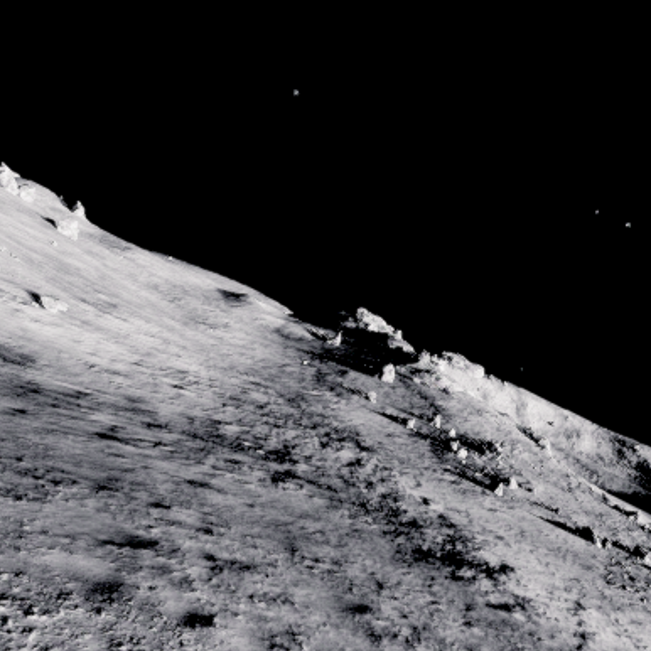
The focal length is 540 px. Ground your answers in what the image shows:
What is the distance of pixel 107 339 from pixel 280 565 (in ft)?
90.3

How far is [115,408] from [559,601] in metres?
17.5

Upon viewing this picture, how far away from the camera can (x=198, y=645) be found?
19.3 ft

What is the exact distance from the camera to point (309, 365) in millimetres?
77047

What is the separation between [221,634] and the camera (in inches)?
251

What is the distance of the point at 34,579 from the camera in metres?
5.66

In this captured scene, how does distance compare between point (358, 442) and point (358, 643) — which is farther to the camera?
point (358, 442)

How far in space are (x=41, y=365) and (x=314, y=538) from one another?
14651 mm

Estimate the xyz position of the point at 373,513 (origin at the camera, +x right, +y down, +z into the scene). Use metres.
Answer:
(1.84, 7.31, 20.45)

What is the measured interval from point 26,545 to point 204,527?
4267 mm

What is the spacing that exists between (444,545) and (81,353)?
19825mm

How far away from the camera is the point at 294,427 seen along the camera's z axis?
113 feet

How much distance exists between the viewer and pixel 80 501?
8.58m

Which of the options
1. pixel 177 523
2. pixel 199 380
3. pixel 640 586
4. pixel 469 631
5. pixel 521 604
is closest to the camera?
pixel 177 523

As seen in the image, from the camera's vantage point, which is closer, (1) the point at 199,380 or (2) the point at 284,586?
(2) the point at 284,586

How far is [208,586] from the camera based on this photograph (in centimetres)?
759

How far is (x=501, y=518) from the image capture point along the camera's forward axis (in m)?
32.9

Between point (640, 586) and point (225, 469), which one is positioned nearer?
point (225, 469)

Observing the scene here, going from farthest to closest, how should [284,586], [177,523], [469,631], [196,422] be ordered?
1. [196,422]
2. [469,631]
3. [177,523]
4. [284,586]

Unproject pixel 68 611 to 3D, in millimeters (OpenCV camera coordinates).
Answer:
(-2627, 2941, 5368)

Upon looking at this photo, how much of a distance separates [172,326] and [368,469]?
3572 centimetres

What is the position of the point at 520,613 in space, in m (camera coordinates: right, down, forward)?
(5.49, 8.17, 14.94)

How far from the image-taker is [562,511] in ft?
158
